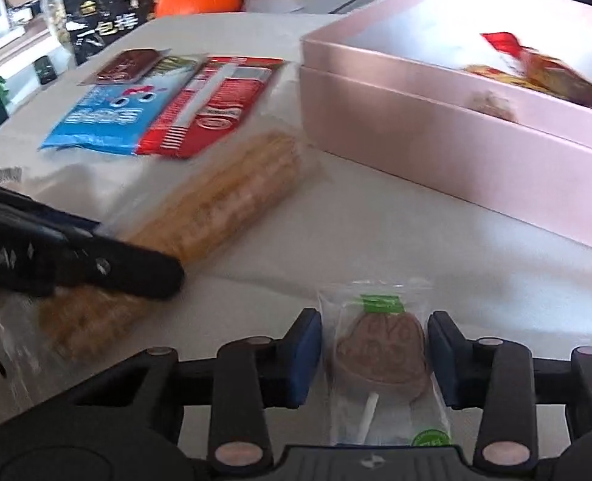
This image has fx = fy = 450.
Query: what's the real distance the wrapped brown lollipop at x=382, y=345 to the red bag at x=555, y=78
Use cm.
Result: About 20 centimeters
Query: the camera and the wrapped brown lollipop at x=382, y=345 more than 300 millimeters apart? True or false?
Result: False
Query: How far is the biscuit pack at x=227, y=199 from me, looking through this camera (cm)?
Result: About 20 centimeters
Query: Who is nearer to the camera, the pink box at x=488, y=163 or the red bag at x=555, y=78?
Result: The pink box
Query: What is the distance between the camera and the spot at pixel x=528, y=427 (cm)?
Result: About 6 centimeters
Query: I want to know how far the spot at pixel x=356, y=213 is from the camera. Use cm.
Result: About 21 centimeters
